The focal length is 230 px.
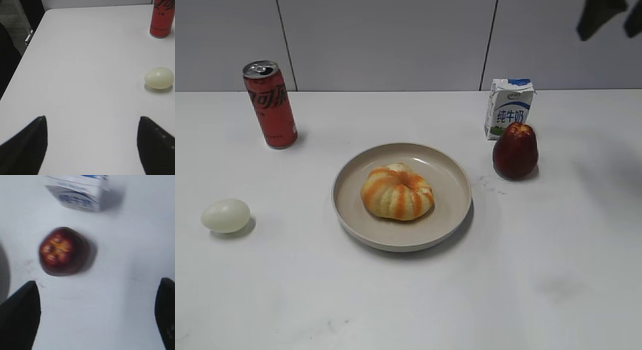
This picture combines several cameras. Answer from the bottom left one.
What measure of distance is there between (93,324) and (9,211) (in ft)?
0.699

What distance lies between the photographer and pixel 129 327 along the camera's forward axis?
1.142 ft

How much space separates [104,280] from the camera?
13.60 inches

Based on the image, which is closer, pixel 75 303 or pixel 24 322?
pixel 24 322

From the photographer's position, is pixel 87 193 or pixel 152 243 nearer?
pixel 87 193

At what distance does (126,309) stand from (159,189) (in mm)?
182

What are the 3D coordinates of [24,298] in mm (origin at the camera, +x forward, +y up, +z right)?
(101, -15, -27)

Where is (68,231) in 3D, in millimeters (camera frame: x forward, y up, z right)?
(290, 39, -24)

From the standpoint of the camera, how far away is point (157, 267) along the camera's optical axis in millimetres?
335

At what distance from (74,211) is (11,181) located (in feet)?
0.340

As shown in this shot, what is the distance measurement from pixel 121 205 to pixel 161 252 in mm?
90

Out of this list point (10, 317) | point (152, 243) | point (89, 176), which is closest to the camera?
point (10, 317)

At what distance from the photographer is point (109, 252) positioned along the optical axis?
34.0 cm

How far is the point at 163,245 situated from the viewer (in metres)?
0.330

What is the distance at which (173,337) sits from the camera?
0.098 m

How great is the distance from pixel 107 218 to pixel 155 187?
8.3 cm

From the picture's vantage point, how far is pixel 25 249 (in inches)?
13.97

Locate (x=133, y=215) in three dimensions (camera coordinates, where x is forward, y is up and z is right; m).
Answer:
(0.331, 0.068, 0.068)

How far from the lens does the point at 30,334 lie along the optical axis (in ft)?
0.361

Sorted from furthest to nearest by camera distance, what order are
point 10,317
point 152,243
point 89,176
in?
point 152,243
point 89,176
point 10,317

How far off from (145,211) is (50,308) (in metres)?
0.203

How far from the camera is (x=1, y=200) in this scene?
352mm
